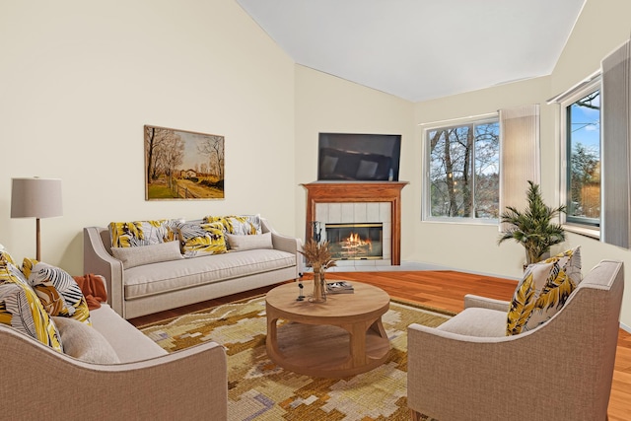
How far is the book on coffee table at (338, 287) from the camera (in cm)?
287.1
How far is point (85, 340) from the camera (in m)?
1.331
